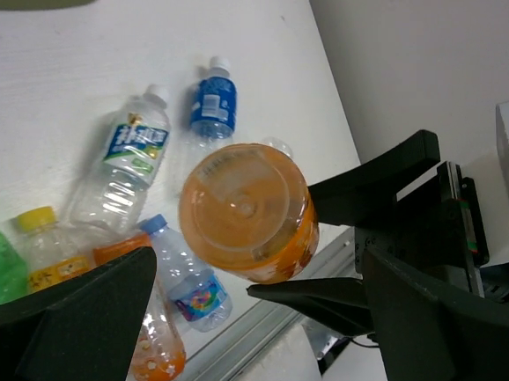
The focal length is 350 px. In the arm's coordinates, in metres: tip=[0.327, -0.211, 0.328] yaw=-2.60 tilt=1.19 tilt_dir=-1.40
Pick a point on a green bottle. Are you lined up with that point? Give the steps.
Green bottle: pixel (7, 273)
Spot straight below the gripper: (243, 254)
Error right in the image ≈ -0.066 m
Error up in the image ≈ -0.007 m
Image right, in the arm's axes = (cos(yaw), sin(yaw)) = (cos(-2.60), sin(-2.60)) = (-0.857, -0.516)
Image up, in the arm's axes = (-sin(yaw), cos(yaw)) = (0.516, -0.857)
Move = error right * image right + error up * image up = -0.066 * (-0.857, -0.516) + (-0.007) * (0.516, -0.857) = (0.053, 0.040) m
Goal = tip + move = (0.327, -0.211) + (0.053, 0.040) = (0.380, -0.171) m
Distance to move = sqrt(0.053^2 + 0.040^2) = 0.066 m
Lined up (within 0.02 m)? 0.066 >= 0.02, so no
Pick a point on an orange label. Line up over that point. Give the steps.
Orange label: pixel (44, 277)
Spot straight below the gripper: (243, 254)
Error right in the image ≈ -0.036 m
Error up in the image ≈ -0.011 m
Image right, in the arm's axes = (cos(yaw), sin(yaw)) = (cos(-2.60), sin(-2.60)) = (-0.857, -0.516)
Image up, in the arm's axes = (-sin(yaw), cos(yaw)) = (0.516, -0.857)
Move = error right * image right + error up * image up = -0.036 * (-0.857, -0.516) + (-0.011) * (0.516, -0.857) = (0.025, 0.028) m
Goal = tip + move = (0.327, -0.211) + (0.025, 0.028) = (0.352, -0.183) m
Distance to move = sqrt(0.025^2 + 0.028^2) = 0.038 m
Lined up already (within 0.02 m)? 0.038 >= 0.02, so no
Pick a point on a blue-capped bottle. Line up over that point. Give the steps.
Blue-capped bottle: pixel (191, 285)
Spot straight below the gripper: (243, 254)
Error right in the image ≈ 0.124 m, after correcting for the viewing angle (in raw pixels, the point is left of the landing spot)
Error up in the image ≈ -0.023 m
Image right, in the arm's axes = (cos(yaw), sin(yaw)) = (cos(-2.60), sin(-2.60)) = (-0.857, -0.516)
Image up, in the arm's axes = (-sin(yaw), cos(yaw)) = (0.516, -0.857)
Move = error right * image right + error up * image up = 0.124 * (-0.857, -0.516) + (-0.023) * (0.516, -0.857) = (-0.118, -0.044) m
Goal = tip + move = (0.327, -0.211) + (-0.118, -0.044) = (0.209, -0.255) m
Distance to move = sqrt((-0.118)^2 + (-0.044)^2) = 0.126 m
Lined up already (within 0.02 m)? 0.126 >= 0.02, so no
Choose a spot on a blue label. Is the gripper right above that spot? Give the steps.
Blue label: pixel (214, 105)
Spot straight below the gripper: (243, 254)
Error right in the image ≈ 0.142 m, after correcting for the viewing angle (in raw pixels, the point is left of the landing spot)
Error up in the image ≈ 0.222 m
Image right, in the arm's axes = (cos(yaw), sin(yaw)) = (cos(-2.60), sin(-2.60)) = (-0.857, -0.516)
Image up, in the arm's axes = (-sin(yaw), cos(yaw)) = (0.516, -0.857)
Move = error right * image right + error up * image up = 0.142 * (-0.857, -0.516) + 0.222 * (0.516, -0.857) = (-0.007, -0.264) m
Goal = tip + move = (0.327, -0.211) + (-0.007, -0.264) = (0.320, -0.475) m
Distance to move = sqrt((-0.007)^2 + (-0.264)^2) = 0.264 m
Lined up (within 0.02 m)? 0.264 >= 0.02, so no
